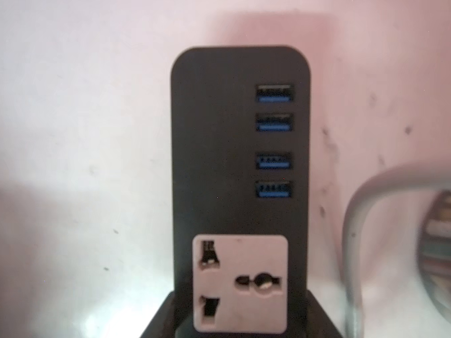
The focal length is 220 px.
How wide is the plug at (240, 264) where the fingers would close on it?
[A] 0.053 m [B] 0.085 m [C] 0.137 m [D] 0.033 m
[D]
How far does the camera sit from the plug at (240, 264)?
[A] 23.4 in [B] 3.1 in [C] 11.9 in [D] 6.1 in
[B]
